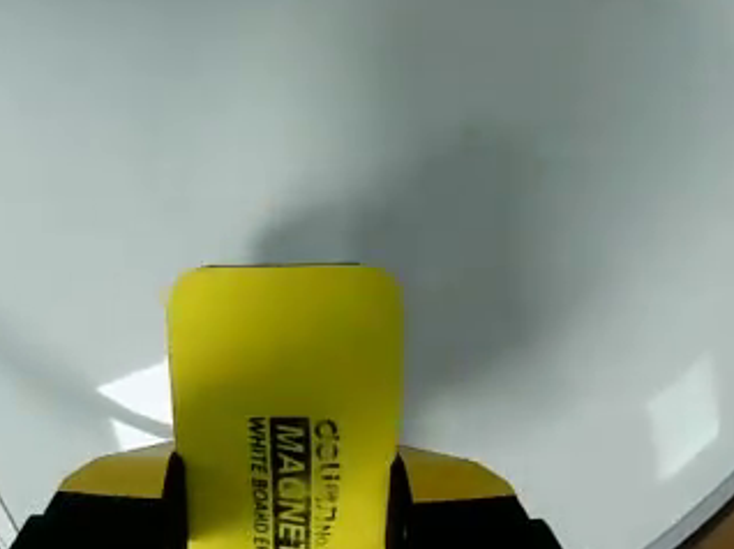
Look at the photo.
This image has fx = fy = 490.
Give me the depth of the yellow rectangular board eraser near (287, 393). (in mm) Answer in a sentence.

That's 91 mm.

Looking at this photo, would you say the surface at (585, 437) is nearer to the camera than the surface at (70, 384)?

No.

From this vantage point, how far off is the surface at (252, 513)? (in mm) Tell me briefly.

Depth: 89 mm.

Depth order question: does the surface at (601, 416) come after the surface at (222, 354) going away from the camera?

Yes.

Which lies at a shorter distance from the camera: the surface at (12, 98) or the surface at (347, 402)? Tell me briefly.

The surface at (347, 402), it seems.

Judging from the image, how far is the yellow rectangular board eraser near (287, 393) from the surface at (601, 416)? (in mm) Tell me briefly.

Best guess: 144 mm.

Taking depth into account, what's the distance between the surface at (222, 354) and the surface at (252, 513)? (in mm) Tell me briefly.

About 34 mm, straight-line.

